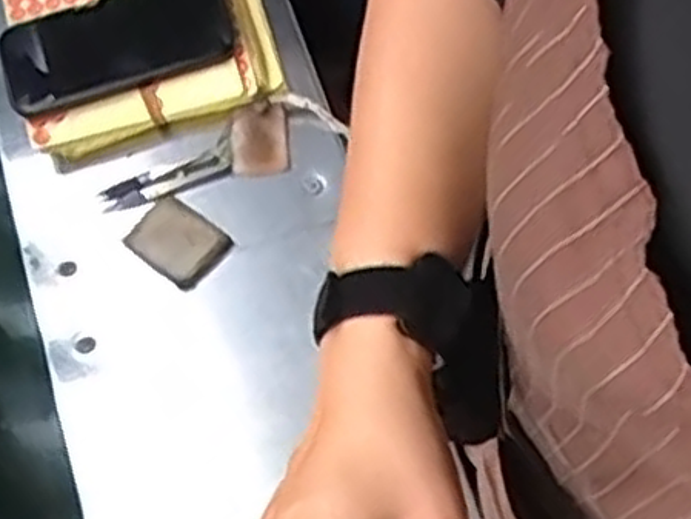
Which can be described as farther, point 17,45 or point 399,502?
point 17,45

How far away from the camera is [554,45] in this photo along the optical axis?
252 millimetres

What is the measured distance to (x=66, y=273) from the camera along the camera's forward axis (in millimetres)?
708

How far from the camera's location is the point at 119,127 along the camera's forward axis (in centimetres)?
74.0

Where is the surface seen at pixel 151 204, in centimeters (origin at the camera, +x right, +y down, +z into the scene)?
(-14.1, -3.9, 72.8)

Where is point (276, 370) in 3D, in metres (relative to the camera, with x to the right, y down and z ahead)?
(-0.048, 0.076, 0.672)

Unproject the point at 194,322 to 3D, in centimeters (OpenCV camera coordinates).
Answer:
(-10.5, 4.5, 68.7)

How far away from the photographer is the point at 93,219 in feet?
2.382

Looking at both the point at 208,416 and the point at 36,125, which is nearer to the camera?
the point at 208,416

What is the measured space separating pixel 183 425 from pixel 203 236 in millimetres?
136

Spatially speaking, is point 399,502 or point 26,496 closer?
point 399,502

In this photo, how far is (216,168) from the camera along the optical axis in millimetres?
731

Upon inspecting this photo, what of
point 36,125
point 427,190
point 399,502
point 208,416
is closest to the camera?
point 399,502

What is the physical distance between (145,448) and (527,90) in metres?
0.458

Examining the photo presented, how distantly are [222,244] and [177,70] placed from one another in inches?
5.32

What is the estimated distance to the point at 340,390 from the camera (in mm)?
373

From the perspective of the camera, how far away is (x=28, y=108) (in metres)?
0.737

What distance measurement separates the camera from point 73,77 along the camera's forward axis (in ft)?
2.404

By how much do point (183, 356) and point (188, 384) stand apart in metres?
0.020

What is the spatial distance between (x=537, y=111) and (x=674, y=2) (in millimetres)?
47

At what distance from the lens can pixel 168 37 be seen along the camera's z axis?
0.745 meters

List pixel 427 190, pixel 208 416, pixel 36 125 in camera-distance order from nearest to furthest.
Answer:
1. pixel 427 190
2. pixel 208 416
3. pixel 36 125

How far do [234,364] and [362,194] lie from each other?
11.67 inches
